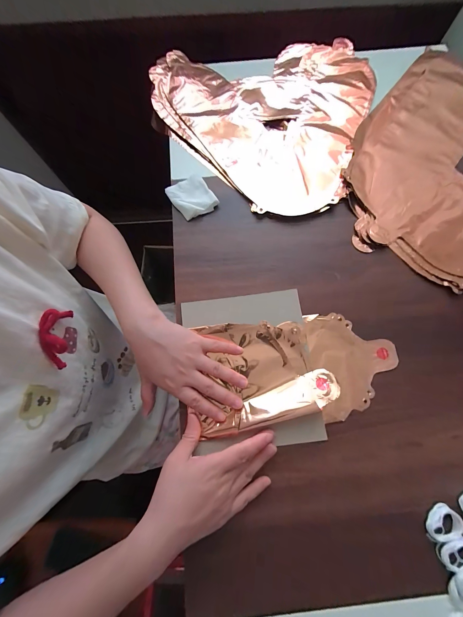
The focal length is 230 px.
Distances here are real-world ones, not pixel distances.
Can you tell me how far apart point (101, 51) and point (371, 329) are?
3.135 ft

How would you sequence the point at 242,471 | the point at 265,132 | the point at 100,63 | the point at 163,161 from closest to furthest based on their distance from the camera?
the point at 242,471, the point at 265,132, the point at 100,63, the point at 163,161

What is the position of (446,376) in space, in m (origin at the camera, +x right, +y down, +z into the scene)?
(0.280, 0.089, 0.302)

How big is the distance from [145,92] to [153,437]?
0.96 m

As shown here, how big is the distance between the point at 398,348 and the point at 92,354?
409 mm

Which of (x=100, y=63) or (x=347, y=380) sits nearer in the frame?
(x=347, y=380)

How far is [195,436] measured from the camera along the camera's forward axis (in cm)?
26.8

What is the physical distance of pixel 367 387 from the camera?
0.971ft

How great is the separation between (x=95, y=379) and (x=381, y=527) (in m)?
0.38

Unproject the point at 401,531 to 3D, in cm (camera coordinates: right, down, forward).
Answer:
(18.6, 24.4, 25.4)

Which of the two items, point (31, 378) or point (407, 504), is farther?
point (407, 504)

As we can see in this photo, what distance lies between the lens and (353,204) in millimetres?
374

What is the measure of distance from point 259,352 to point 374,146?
417mm

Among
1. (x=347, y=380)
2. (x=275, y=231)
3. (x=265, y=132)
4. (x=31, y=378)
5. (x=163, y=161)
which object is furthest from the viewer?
(x=163, y=161)

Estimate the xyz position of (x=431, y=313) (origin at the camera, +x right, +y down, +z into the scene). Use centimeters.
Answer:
(27.8, 0.7, 32.2)

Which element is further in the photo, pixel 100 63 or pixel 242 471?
pixel 100 63

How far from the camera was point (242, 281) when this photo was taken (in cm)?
34.1

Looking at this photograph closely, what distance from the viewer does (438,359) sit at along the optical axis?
30.8 cm

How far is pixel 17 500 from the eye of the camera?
0.21m

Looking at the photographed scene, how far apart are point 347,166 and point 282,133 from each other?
0.439 ft

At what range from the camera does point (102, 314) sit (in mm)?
367

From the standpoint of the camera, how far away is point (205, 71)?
446 millimetres

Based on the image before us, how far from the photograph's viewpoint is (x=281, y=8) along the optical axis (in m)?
0.58
